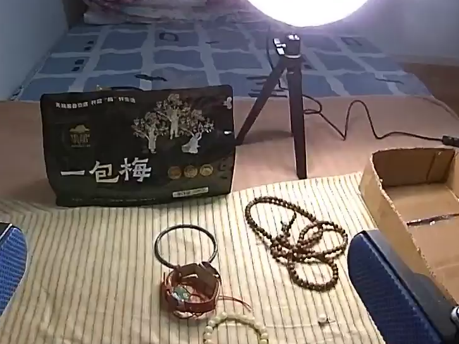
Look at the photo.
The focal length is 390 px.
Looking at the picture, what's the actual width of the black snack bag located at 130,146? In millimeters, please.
147 mm
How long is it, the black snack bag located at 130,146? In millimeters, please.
234 mm
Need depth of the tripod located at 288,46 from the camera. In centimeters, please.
51.5 cm
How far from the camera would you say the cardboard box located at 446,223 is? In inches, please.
16.8 in
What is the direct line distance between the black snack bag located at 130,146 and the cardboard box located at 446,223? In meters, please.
0.439 m
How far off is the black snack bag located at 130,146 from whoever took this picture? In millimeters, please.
474 mm
